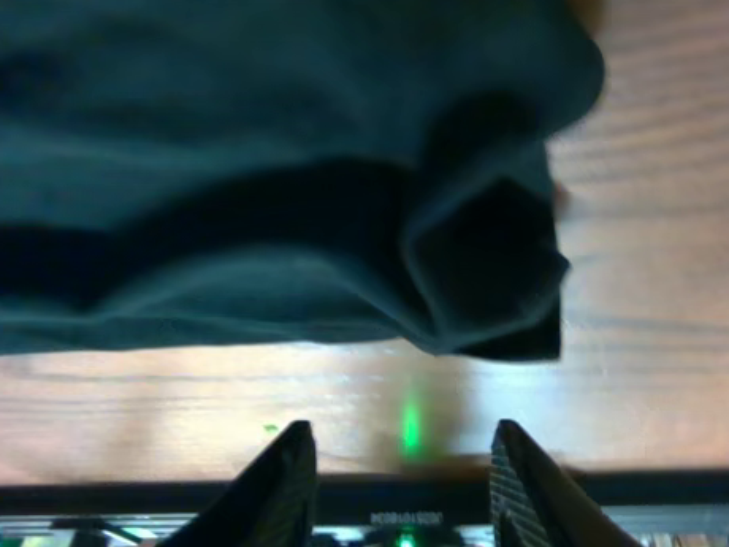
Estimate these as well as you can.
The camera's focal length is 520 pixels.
- Which is closer to the camera if you compare the spot at pixel (298, 30) and the spot at pixel (35, 260)?
- The spot at pixel (298, 30).
- I want to know how far the spot at pixel (427, 107) is from the camera.
- 4.9 in.
- Can you tell me which is farther away, the spot at pixel (376, 145) or the spot at pixel (442, 435)?
- The spot at pixel (442, 435).
